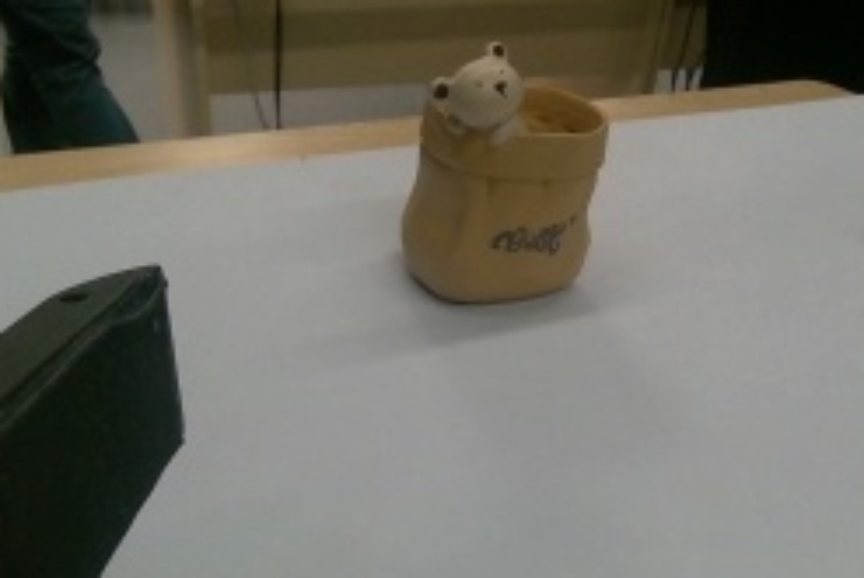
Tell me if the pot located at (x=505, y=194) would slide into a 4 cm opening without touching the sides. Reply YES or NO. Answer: NO
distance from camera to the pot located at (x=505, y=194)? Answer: about 301 mm
